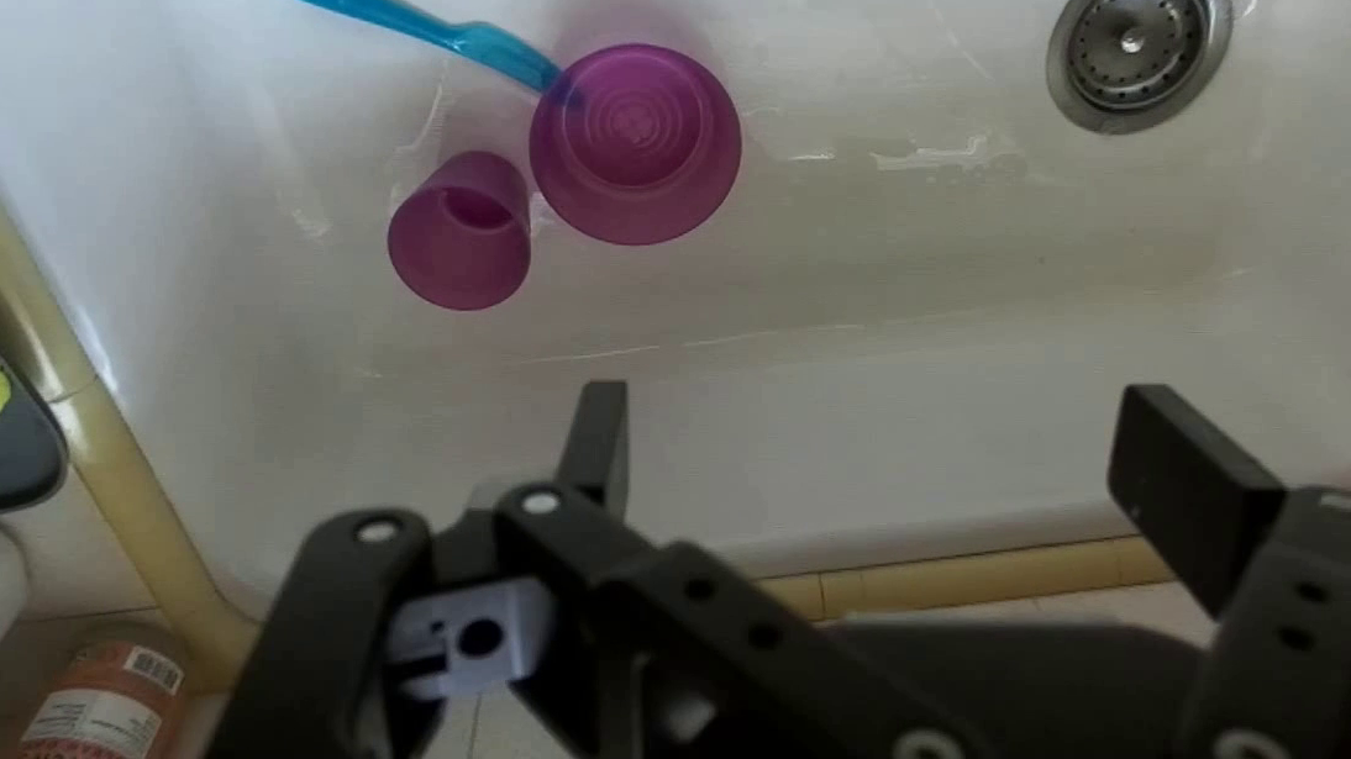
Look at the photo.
Is the purple cup small enough across to fit a 0.06 m opening?
Answer: Nope.
Looking at this photo, what's the depth of the white sink in metres?
Answer: ~0.581 m.
Calculate the distance from the blue utensil at (392, 12) to the white sink at (887, 438). [metres]
Answer: ~0.389 m.
what is distance between the purple cup at (456, 265) and the purple bowl at (640, 217)
[metres]
Answer: ~0.112 m.
